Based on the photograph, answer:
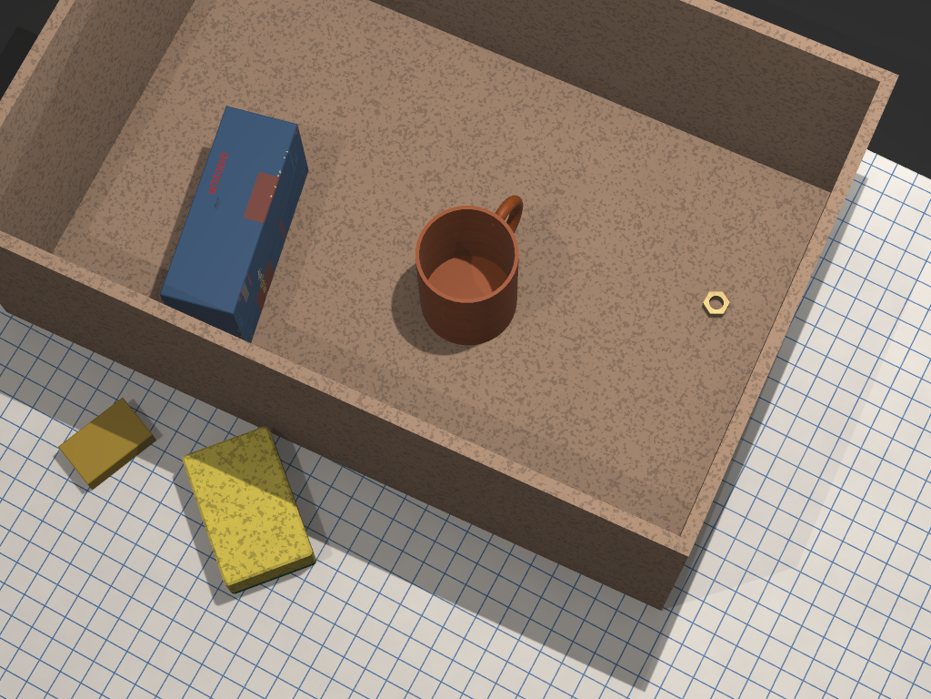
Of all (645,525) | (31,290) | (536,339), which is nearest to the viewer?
(645,525)

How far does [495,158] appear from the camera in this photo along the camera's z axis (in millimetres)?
1622

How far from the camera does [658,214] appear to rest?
160.5 cm

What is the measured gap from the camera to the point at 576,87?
5.385 feet

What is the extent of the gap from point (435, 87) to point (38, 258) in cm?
42.7

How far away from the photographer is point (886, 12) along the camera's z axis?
2.386m

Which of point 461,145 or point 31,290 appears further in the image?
point 461,145

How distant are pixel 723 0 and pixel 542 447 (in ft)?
3.387

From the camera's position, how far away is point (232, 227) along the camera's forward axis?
1.502 meters

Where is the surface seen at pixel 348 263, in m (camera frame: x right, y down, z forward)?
(-0.099, -0.073, 1.595)

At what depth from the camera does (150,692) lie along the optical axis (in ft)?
4.895

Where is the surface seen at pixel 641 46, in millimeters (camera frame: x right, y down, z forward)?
(142, -244, 1520)

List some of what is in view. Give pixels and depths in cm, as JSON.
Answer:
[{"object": "sponge", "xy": [248, 510], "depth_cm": 149.4}, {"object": "mug", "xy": [469, 270], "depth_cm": 158.8}]

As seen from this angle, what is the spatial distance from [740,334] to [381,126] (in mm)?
357

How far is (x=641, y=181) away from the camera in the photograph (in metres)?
1.614

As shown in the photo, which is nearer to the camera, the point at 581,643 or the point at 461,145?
the point at 581,643

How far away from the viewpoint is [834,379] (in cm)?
156.2

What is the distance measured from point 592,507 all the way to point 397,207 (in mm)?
407
